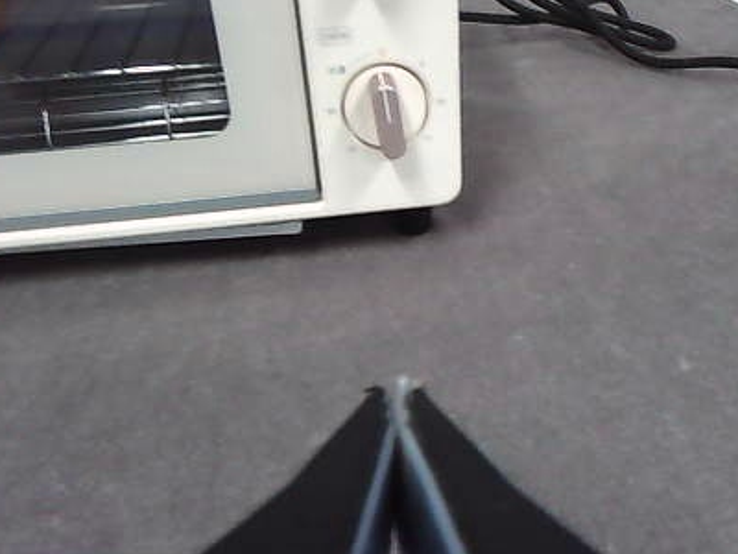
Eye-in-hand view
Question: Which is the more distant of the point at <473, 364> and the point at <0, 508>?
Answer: the point at <473, 364>

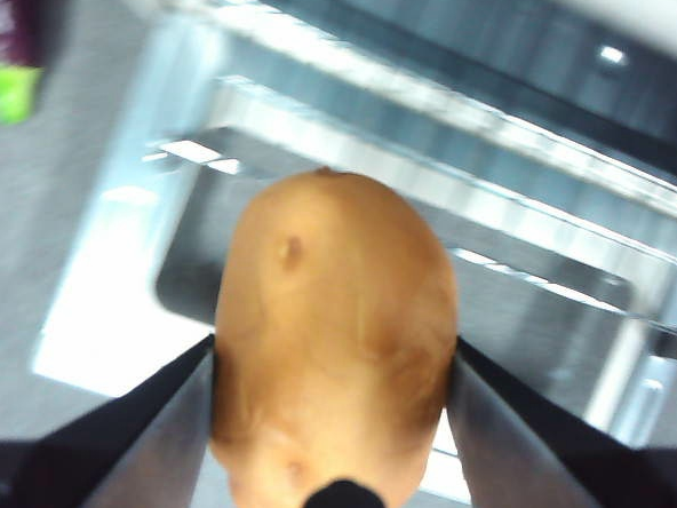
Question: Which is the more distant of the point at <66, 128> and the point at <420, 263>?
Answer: the point at <66, 128>

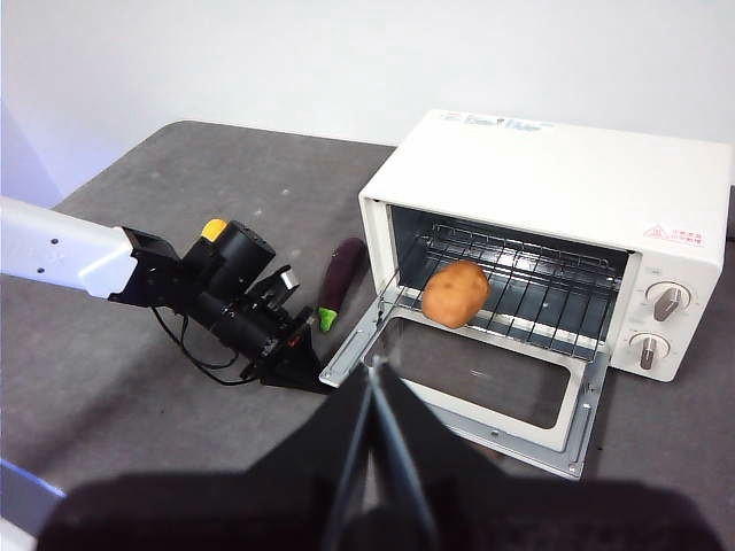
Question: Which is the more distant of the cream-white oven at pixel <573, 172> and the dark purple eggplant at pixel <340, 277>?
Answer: the dark purple eggplant

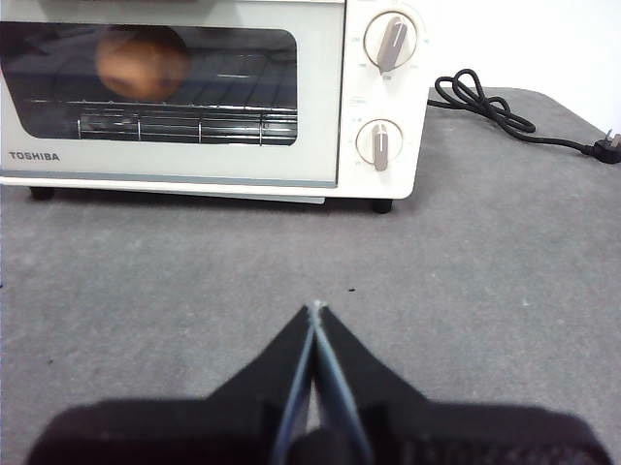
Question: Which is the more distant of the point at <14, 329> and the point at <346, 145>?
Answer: the point at <346, 145>

